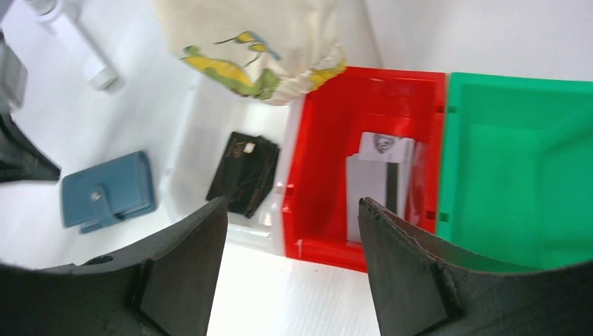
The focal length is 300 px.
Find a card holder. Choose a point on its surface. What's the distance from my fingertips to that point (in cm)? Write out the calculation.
Where the fingertips would meet: at (291, 203), depth ≈ 15.0 cm
Card holder: at (108, 192), depth ≈ 35.0 cm
Forward = object depth − fingertip depth = 35.0 − 15.0 = 20.0 cm
Right of the fingertips ≈ -21.7 cm
Down from the fingertips ≈ 1.0 cm
Straight-line distance = √(forward² + right² + down²) = √(20.0² + (-21.7)² + 1.0²) = 29.5 cm
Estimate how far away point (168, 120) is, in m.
0.39
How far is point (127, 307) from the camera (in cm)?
6.1
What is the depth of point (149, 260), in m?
0.07
